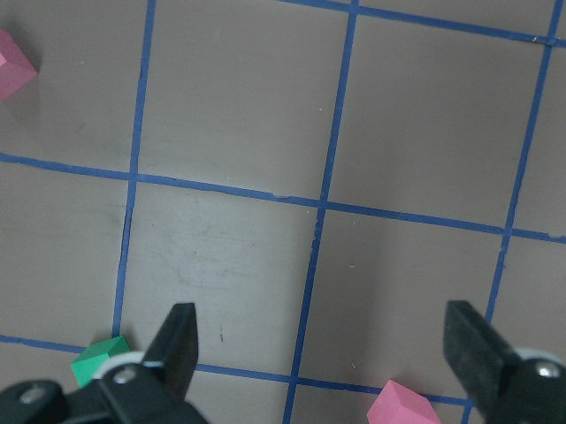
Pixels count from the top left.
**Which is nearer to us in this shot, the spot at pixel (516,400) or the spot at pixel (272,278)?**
the spot at pixel (516,400)

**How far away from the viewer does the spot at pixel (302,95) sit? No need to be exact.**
499 mm

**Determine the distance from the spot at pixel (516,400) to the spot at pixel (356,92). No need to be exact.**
454 mm

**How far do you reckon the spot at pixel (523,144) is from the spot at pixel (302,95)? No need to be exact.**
279 mm

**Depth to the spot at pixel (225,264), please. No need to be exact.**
523 mm

